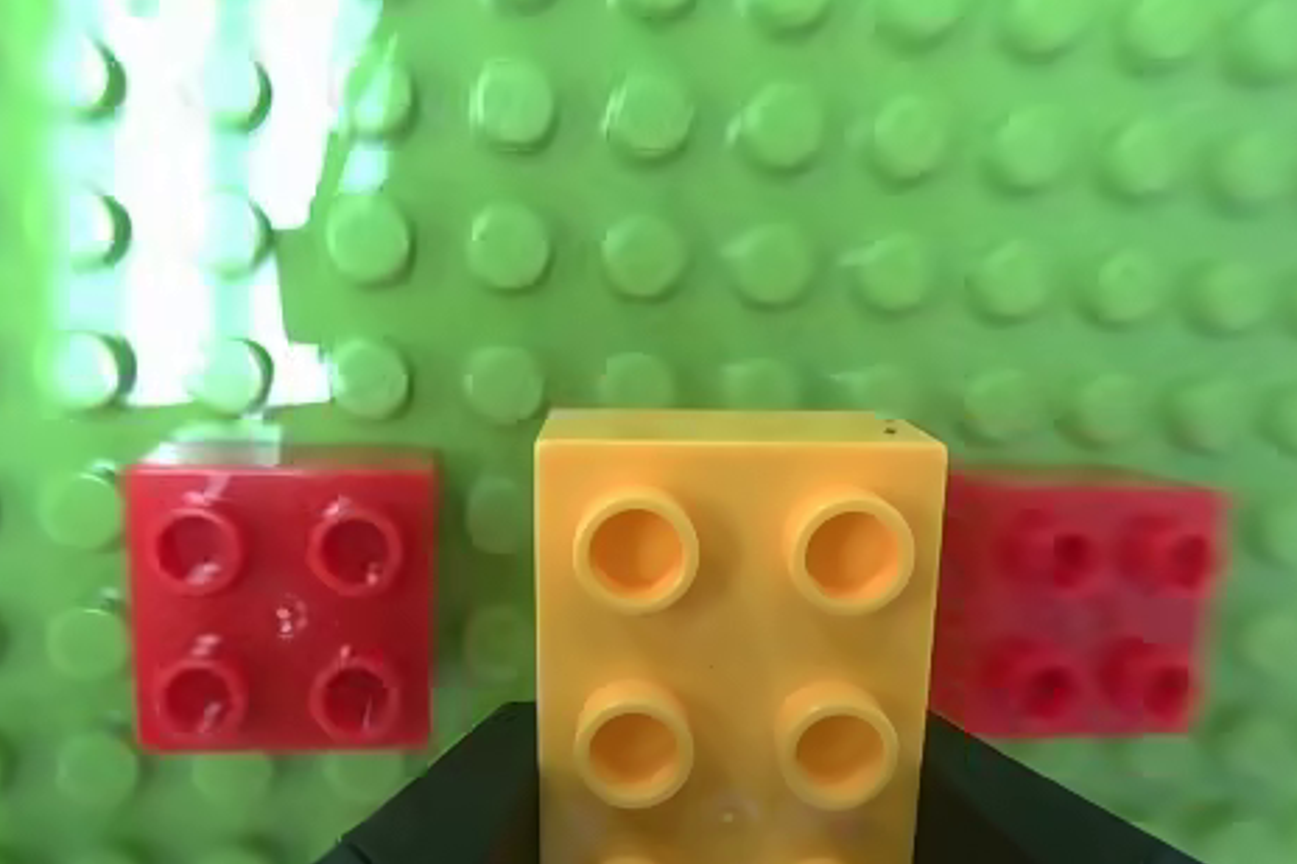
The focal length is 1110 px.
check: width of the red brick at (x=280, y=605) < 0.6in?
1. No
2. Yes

1

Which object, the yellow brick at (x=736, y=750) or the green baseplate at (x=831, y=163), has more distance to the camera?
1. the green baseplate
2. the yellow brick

1

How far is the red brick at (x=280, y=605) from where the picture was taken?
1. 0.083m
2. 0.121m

2

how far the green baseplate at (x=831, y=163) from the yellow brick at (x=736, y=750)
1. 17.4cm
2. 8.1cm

2

